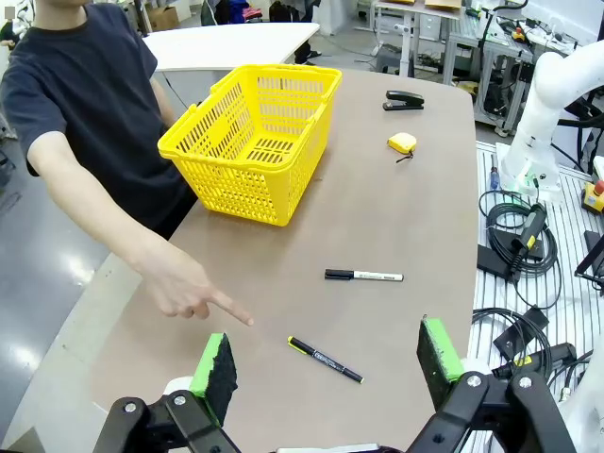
For this image, determine the depth of the surface at (547, 36). Answer in cm. A rough figure will do. Say it as you would aloud.
One hundred sixty-five centimetres.

Estimate the true distance between the black stapler at pixel (405, 100) and the black cap at pixel (340, 275). Answer in cm. A rough figure will do. Say it as you would aloud.
Fifty-eight centimetres.

Judging from the image, how far is the surface at (321, 57) from the small yellow tape measure at pixel (403, 142), in cm? A rough figure will do. Say it as you would aloud.
Two hundred ninety-eight centimetres.

Next, the distance between the yellow lattice basket at pixel (253, 141) and the surface at (418, 217). Answer in cm. A rough figure will do. Say it as you would aloud.
Forty-five centimetres.

Say how far the surface at (145, 192) is from the surface at (85, 306). Answer in cm. A rough figure will do. Say it as you would aloud.
One hundred twenty-three centimetres.

Which has the larger distance to the camera, the black cap at pixel (340, 275) or the small yellow tape measure at pixel (403, 142)?
The small yellow tape measure.

What is the true 3D distance from the surface at (242, 44) to the surface at (121, 58), in cm? A rough figure will do. Say it as you would aloud.
Ninety-six centimetres.

In this photo, does the yellow lattice basket at pixel (253, 141) lie less than 53 centimetres from the point the shot was taken from? Reply YES or NO.
NO.

